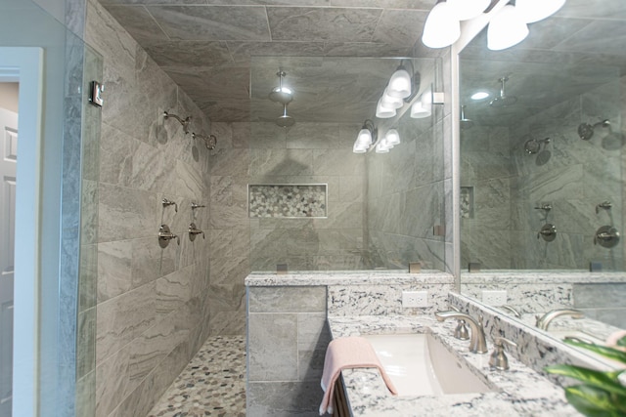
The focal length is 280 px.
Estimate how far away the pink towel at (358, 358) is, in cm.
102.0
